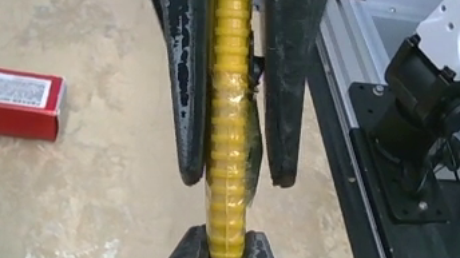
### To get to the black base rail seen at (409, 230), does the slim yellow ribbed cutter seen at (229, 96) need to travel up or down in the frame?
Options: up | down
down

### What sideways direction in this view does the black base rail seen at (409, 230) need to be moved for it to be in line with the gripper?
Options: right | left
left

### Seen from the camera, does the slim yellow ribbed cutter seen at (229, 96) appear closer or farther than the black base rail seen at (409, 230)?
Options: closer | farther
closer

### To get to the black base rail seen at (409, 230) in this view, which way must the slim yellow ribbed cutter seen at (229, 96) slide, left or right?
Options: right | left
right

